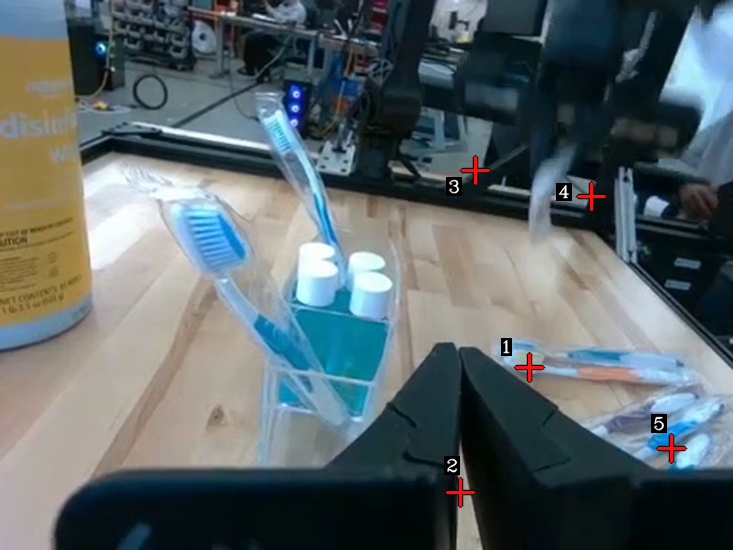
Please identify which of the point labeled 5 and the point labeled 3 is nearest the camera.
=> the point labeled 5
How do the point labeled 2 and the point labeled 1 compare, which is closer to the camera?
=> the point labeled 2
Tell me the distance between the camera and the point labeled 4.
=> roughly 73.2 cm
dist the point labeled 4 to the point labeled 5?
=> roughly 48.5 cm
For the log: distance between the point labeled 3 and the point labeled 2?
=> roughly 54.8 cm
